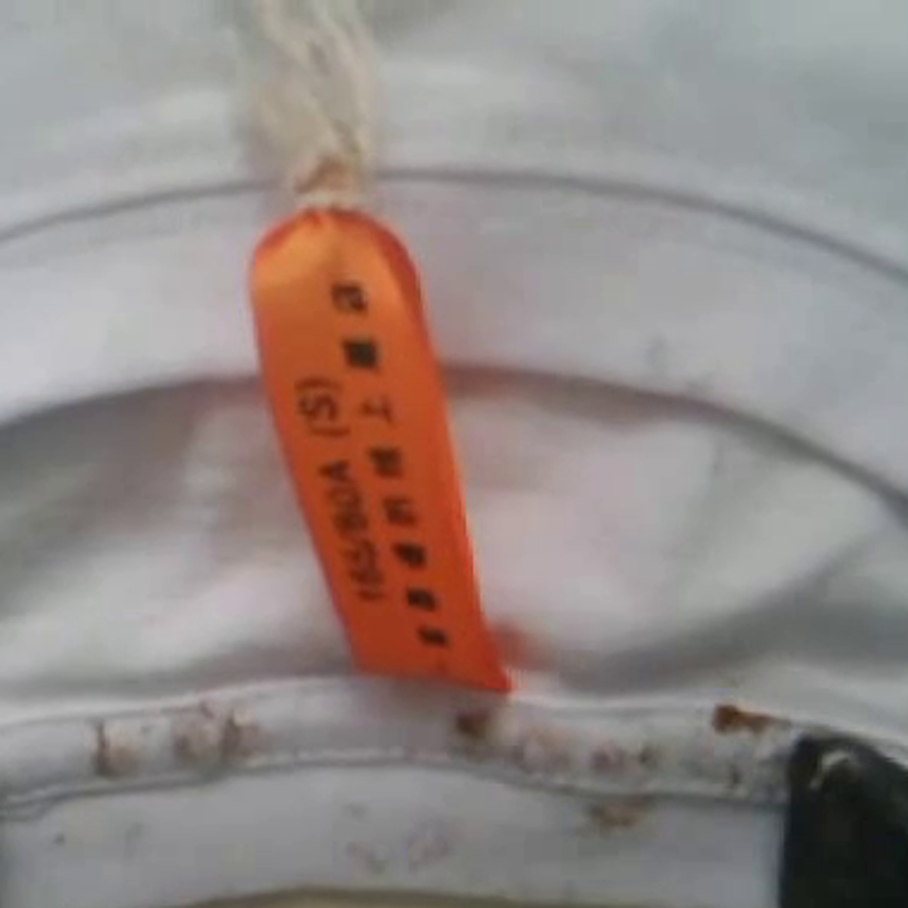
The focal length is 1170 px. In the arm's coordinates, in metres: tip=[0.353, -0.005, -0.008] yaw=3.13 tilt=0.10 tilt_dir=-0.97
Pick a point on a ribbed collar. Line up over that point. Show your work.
Ribbed collar: at (395, 825)
Where the gripper would land: (383, 810)
Offset right in the image ≈ 0.001 m
Offset up in the image ≈ -0.001 m
Image right, in the arm's axes = (cos(yaw), sin(yaw)) = (cos(3.13), sin(3.13)) = (-1.000, 0.012)
Image up, in the arm's axes = (-sin(yaw), cos(yaw)) = (-0.012, -1.000)
Move = offset right × image right + offset up × image up = 0.001 × (-1.000, 0.012) + (-0.001) × (-0.012, -1.000) = (-0.001, 0.001) m
New position = tip + move = (0.353, -0.005) + (-0.001, 0.001) = (0.352, -0.004) m
Distance to move = √((-0.001)² + 0.001²) = 0.001 m
Already lined up (within 0.02 m)? 0.001 < 0.02, so yes
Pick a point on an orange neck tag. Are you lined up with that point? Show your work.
Orange neck tag: at (371, 457)
Where the gripper would land: (383, 810)
Offset right in the image ≈ 0.000 m
Offset up in the image ≈ 0.042 m
Image right, in the arm's axes = (cos(yaw), sin(yaw)) = (cos(3.13), sin(3.13)) = (-1.000, 0.012)
Image up, in the arm's axes = (-sin(yaw), cos(yaw)) = (-0.012, -1.000)
Move = offset right × image right + offset up × image up = 0.000 × (-1.000, 0.012) + 0.042 × (-0.012, -1.000) = (-0.001, -0.042) m
New position = tip + move = (0.353, -0.005) + (-0.001, -0.042) = (0.352, -0.047) m
Distance to move = √((-0.001)² + (-0.042)²) = 0.042 m
Lined up (within 0.02 m)? 0.042 ≥ 0.02, so no
